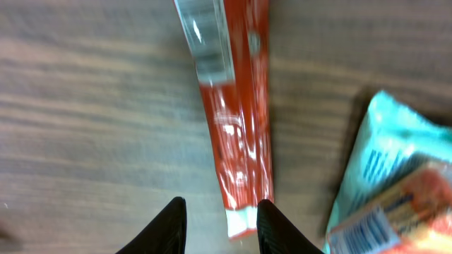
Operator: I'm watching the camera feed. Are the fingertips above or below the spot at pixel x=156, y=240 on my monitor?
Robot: Above.
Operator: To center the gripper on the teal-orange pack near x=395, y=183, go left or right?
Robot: Right.
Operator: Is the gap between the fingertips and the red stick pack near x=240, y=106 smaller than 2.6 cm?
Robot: No.
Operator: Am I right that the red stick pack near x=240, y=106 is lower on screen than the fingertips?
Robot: No.
